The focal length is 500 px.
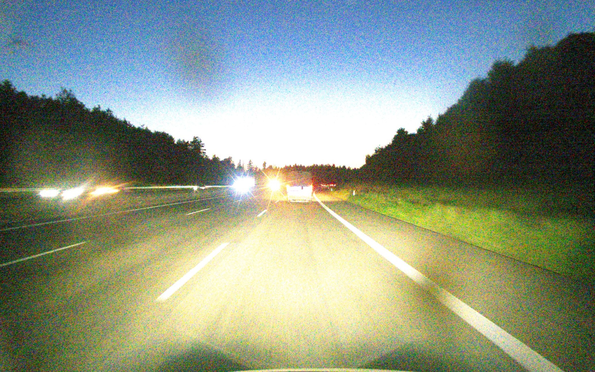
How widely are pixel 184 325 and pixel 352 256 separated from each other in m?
5.94

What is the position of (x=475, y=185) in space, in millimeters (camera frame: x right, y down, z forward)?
(9103, 135, 26303)

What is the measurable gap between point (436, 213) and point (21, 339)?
16986mm

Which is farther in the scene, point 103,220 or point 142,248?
point 103,220

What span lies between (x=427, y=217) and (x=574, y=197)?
19.4 ft

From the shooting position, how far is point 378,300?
6.81 meters

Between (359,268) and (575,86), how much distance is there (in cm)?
2719

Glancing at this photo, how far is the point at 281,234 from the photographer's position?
15.5 meters

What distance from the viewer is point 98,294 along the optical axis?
23.0 ft

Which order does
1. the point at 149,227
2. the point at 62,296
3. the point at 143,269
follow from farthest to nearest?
the point at 149,227
the point at 143,269
the point at 62,296

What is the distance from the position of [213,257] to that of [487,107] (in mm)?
47595

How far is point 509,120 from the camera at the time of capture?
34370 millimetres

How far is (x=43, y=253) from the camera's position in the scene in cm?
1072

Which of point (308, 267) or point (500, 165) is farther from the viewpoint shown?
point (500, 165)

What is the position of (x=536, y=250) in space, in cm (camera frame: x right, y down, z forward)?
(520, 142, 1113)

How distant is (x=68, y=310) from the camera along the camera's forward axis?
6.07 metres

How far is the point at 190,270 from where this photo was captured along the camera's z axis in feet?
29.4

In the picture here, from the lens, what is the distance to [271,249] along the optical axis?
12022 millimetres

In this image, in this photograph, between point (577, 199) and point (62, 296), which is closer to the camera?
point (62, 296)

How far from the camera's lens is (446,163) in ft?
127

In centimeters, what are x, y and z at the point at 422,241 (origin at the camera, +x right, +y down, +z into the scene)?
(343, 159, 1427)

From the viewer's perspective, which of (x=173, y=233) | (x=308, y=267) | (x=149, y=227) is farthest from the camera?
(x=149, y=227)

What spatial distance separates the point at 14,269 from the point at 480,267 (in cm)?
857
